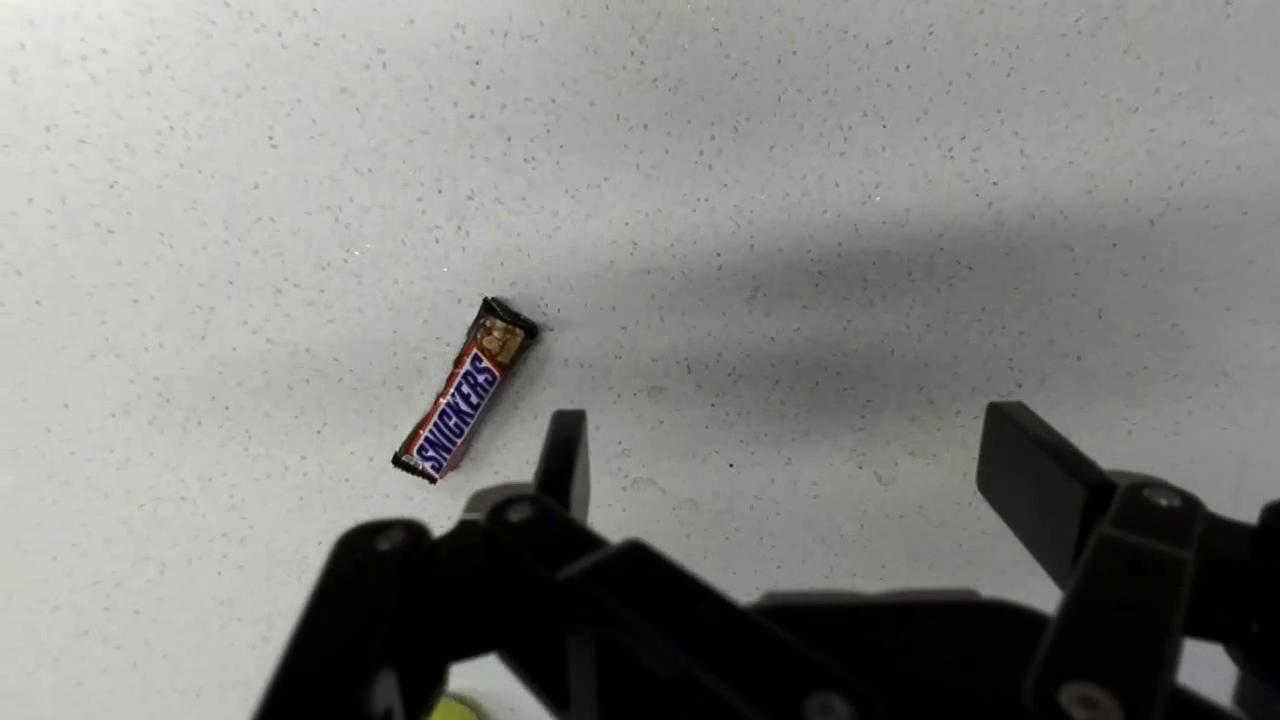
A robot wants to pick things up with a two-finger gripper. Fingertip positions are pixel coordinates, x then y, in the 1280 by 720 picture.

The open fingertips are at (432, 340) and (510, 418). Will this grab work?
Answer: Yes

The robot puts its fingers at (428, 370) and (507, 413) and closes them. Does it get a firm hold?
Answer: Yes

